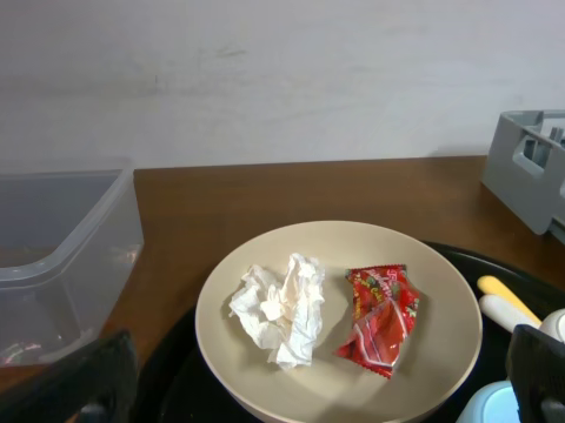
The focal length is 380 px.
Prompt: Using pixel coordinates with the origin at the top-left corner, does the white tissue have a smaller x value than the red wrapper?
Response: Yes.

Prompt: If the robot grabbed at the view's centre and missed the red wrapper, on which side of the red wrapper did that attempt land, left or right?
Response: Left.

